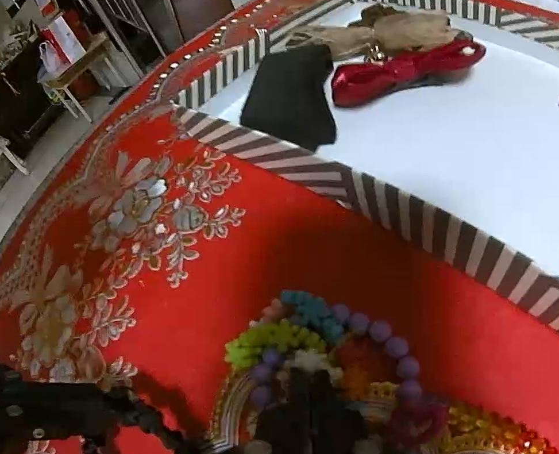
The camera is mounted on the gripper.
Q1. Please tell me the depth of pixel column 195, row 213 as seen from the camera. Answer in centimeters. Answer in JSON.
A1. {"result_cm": 20.9}

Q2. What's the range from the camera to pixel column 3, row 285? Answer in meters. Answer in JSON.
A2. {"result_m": 0.255}

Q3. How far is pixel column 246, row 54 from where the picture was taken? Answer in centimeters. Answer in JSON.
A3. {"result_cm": 25.3}

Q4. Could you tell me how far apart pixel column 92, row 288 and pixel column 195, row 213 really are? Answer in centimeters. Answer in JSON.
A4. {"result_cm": 8.4}

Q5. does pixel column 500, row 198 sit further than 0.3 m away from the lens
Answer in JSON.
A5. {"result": false}

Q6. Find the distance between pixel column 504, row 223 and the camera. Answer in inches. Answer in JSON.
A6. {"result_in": 5.6}

